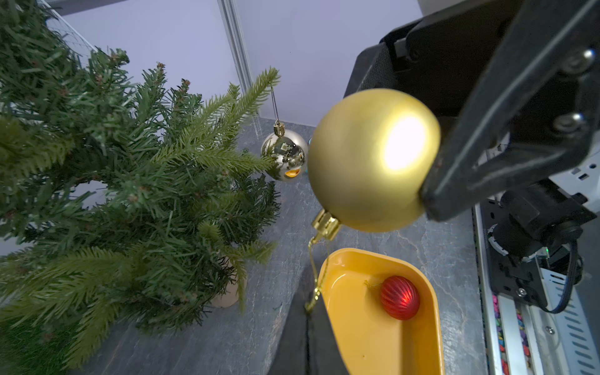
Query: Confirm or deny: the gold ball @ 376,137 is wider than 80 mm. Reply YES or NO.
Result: NO.
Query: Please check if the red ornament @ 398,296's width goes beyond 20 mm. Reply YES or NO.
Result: YES.
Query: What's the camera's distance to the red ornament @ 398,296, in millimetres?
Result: Approximately 313 mm.
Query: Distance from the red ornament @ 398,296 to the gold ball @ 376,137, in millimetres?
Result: Approximately 320 mm.
